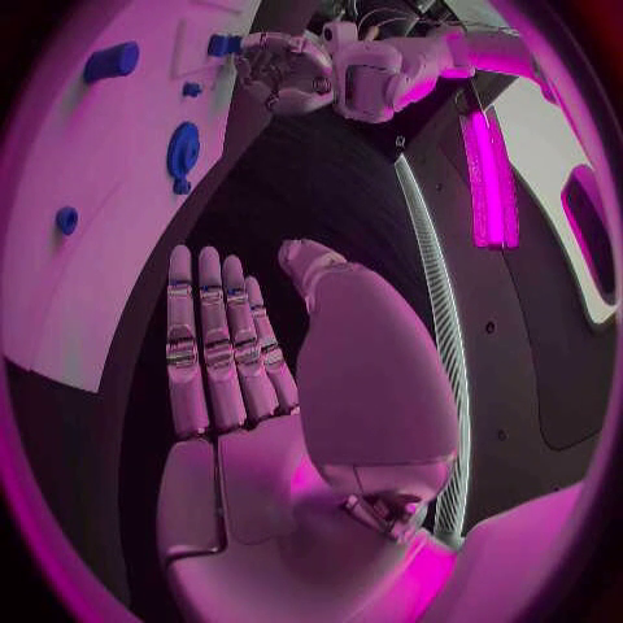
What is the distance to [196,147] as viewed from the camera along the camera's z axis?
0.547 feet

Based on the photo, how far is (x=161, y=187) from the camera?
15.4 centimetres

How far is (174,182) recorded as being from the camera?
17.5 centimetres
